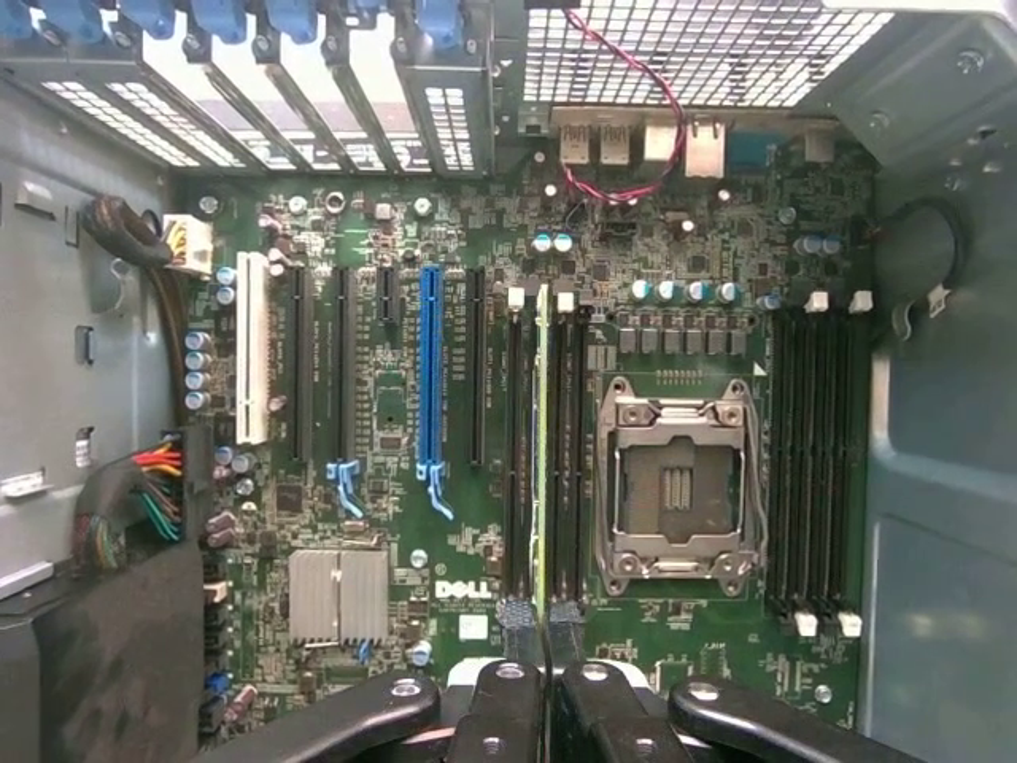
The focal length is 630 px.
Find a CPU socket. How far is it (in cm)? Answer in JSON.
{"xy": [672, 479], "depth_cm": 29.6}
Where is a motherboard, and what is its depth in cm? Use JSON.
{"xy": [398, 460], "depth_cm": 29.7}
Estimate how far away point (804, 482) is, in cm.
29.5
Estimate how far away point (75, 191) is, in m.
0.228
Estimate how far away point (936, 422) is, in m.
0.257
